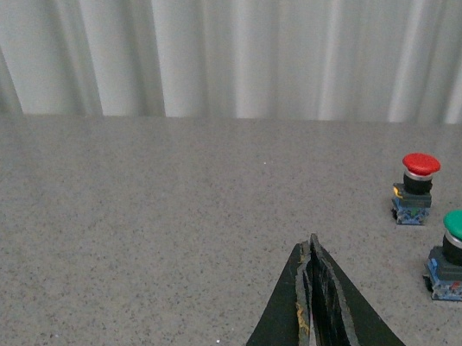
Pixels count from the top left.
To centre the red button at <421, 164> in a zoomed-in view, which direction should the image itself be dragged, left or right?
(a) right
(b) left
Answer: (b)
Hooking the red button at <421, 164> and towing it leftward across the picture would take it which way, toward the centre or away from the centre?
(a) away from the centre
(b) toward the centre
Answer: (b)
